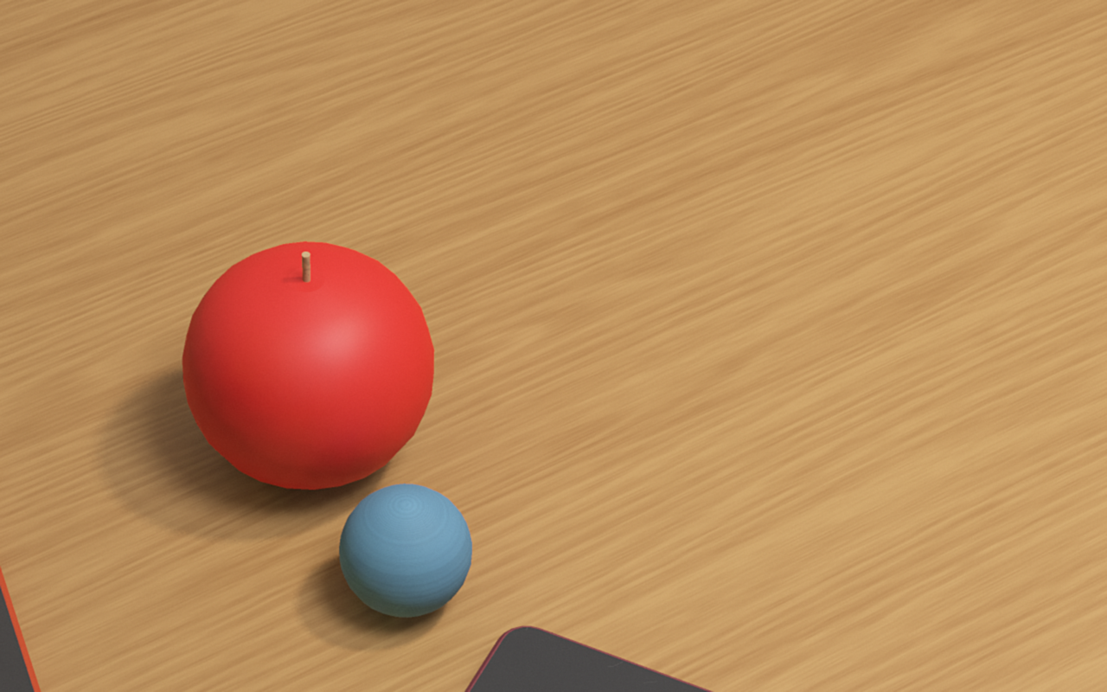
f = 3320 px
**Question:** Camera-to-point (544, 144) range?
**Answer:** Point (544, 144) sits about 116.3 cm away.

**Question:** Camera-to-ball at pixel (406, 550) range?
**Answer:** The ball at pixel (406, 550) sits about 97.3 cm away.

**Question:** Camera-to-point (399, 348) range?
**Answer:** Point (399, 348) sits about 100.2 cm away.

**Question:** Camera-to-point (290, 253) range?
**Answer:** Point (290, 253) sits about 101.4 cm away.

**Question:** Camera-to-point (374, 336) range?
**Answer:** Point (374, 336) sits about 99.7 cm away.

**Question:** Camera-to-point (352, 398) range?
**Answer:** Point (352, 398) sits about 99.3 cm away.

